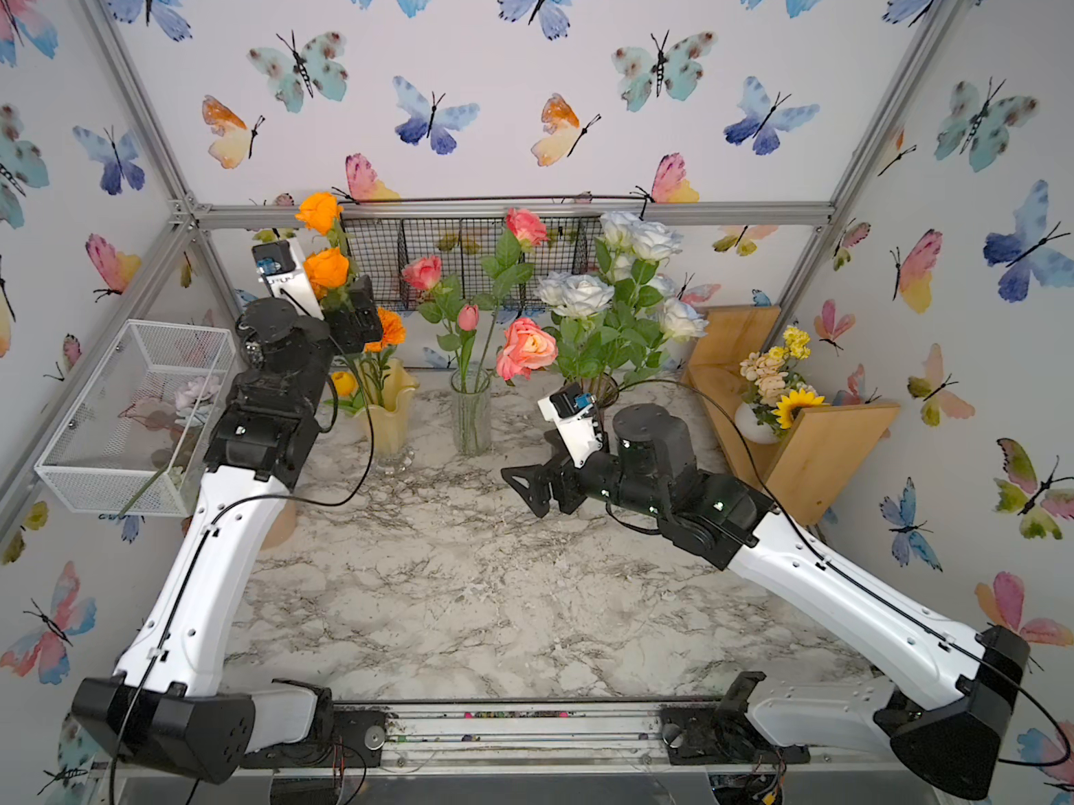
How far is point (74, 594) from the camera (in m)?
0.726
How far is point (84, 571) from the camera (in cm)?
70.6
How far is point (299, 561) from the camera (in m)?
0.934
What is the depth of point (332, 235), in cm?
84.6
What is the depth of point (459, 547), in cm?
95.0
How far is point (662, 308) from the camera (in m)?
0.779
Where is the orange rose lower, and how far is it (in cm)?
(320, 213), 82.8 cm
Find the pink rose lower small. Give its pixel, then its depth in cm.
(467, 317), 87.3 cm
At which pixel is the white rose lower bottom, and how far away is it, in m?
(587, 344), 0.838 m
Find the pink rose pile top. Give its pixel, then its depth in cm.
(527, 347), 66.6 cm
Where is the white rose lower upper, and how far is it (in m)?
(552, 287), 0.813 m
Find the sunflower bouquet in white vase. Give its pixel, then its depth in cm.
(767, 380), 88.5 cm
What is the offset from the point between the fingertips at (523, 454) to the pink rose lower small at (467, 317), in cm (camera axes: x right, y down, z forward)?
-8.0, -21.8, 18.0
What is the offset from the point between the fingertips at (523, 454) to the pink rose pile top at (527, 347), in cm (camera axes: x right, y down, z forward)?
0.2, -14.0, -2.8
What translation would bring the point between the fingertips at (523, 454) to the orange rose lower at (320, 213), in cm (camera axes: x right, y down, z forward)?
-31.4, -37.6, 13.5
